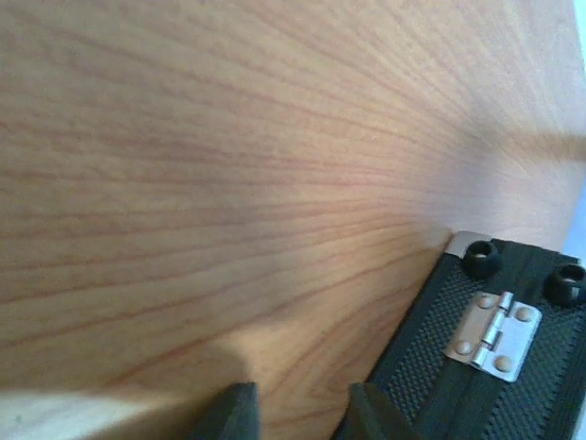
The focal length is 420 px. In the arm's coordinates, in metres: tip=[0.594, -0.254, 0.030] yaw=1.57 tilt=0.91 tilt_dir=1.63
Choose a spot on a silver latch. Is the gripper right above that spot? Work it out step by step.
Silver latch: pixel (492, 340)
Where the gripper would land: (267, 387)
Offset right in the picture ≈ 0.076 m
Offset up in the picture ≈ -0.012 m (measured parallel to the ground, though from here the point appears above the landing spot)
Picture right, in the arm's axes = (cos(yaw), sin(yaw)) = (cos(1.57), sin(1.57)) = (0.001, 1.000)
Picture up, in the arm's axes = (-sin(yaw), cos(yaw)) = (-1.000, 0.001)
Move = offset right × picture right + offset up × picture up = 0.076 × (0.001, 1.000) + (-0.012) × (-1.000, 0.001) = (0.012, 0.076) m
New position = tip + move = (0.594, -0.254) + (0.012, 0.076) = (0.606, -0.178) m
Length of the move = √(0.012² + 0.076²) = 0.077 m
Lined up (within 0.02 m)? 0.077 ≥ 0.02, so no
